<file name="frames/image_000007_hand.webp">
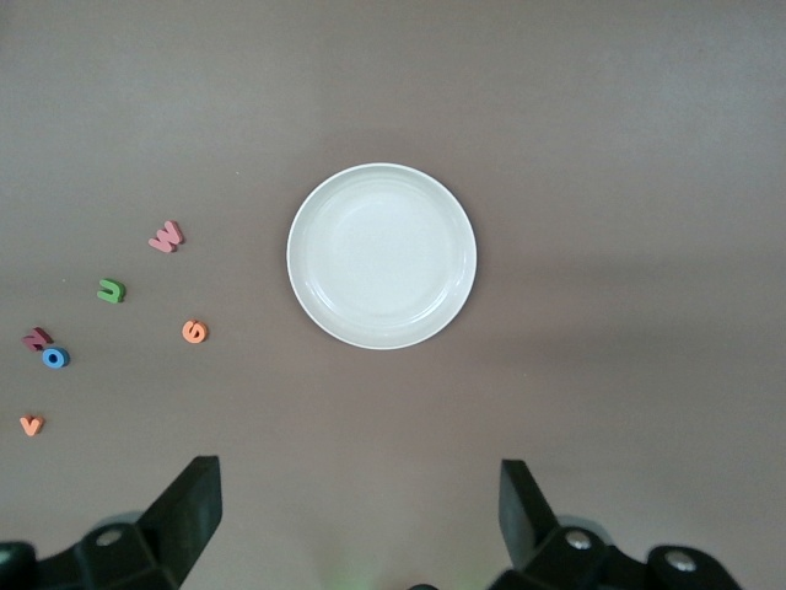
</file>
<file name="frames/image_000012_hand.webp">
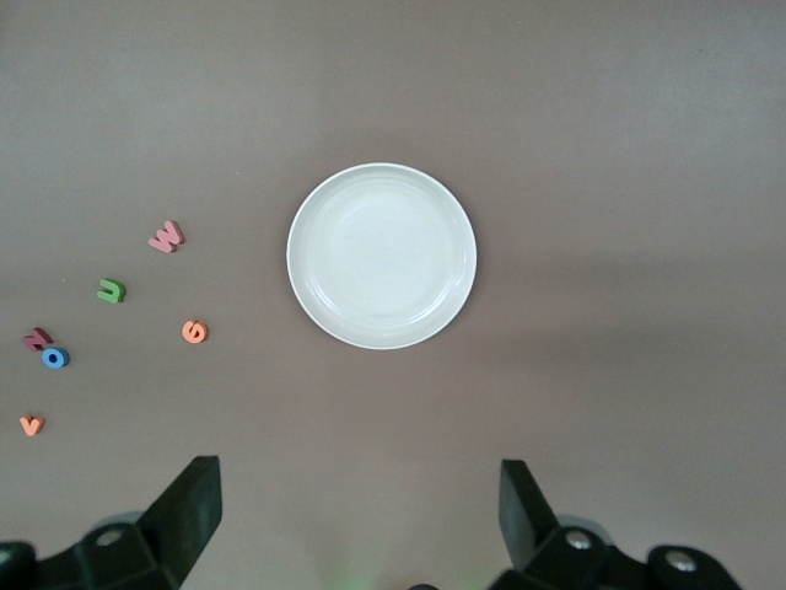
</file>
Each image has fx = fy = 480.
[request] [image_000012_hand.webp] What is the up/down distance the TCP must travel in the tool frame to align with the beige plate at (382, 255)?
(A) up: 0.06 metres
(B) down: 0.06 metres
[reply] A
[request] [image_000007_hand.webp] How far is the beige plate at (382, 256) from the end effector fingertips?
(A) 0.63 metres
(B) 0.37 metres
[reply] B
